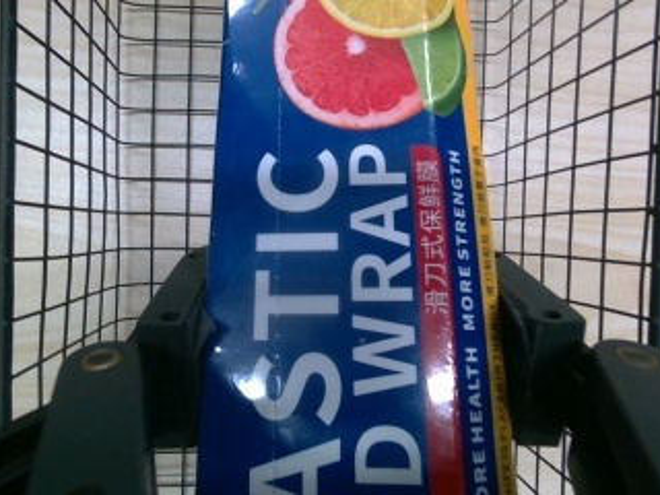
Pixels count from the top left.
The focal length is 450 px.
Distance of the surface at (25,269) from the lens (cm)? Approximately 15.5 cm
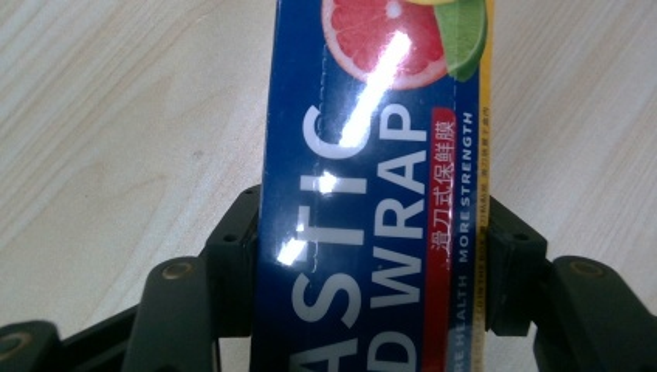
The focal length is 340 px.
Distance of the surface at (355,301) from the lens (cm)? Approximately 6.7 cm
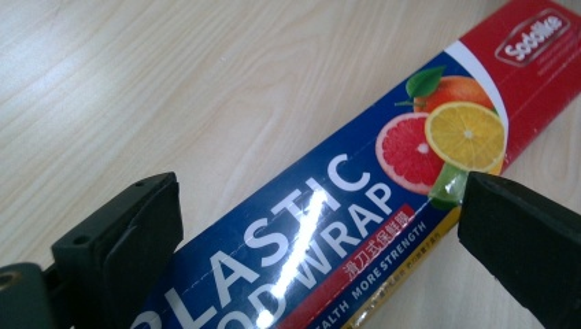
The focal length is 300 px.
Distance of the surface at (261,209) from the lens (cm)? Approximately 8.8 cm
